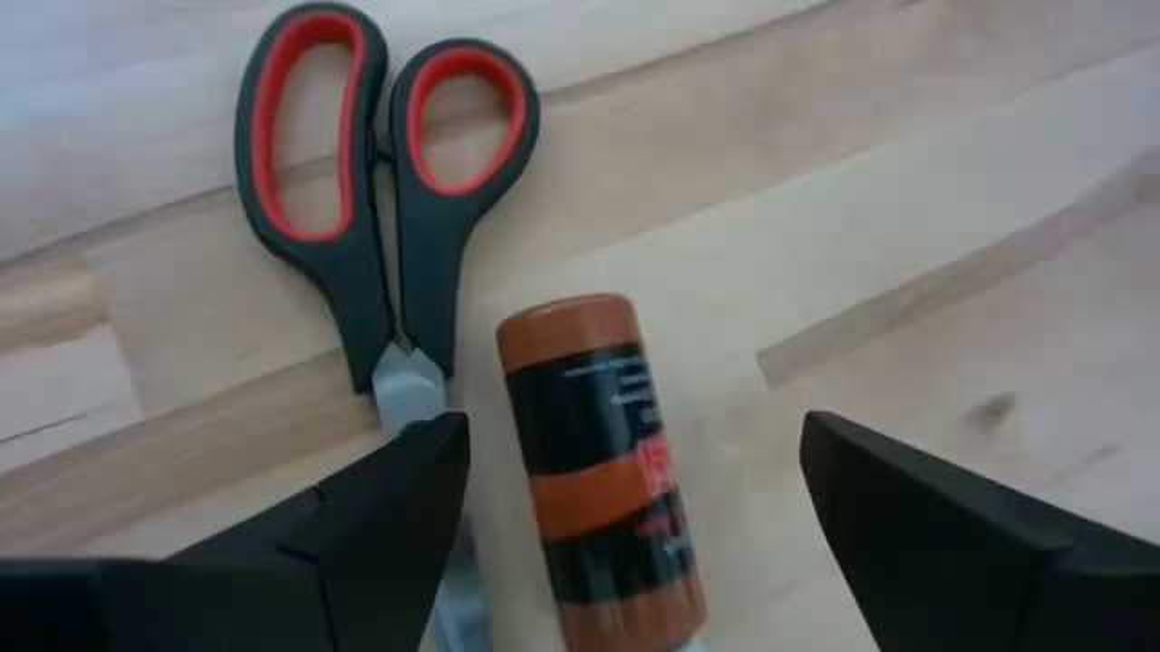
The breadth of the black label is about 3.0 cm.
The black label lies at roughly 12.3 cm from the camera.
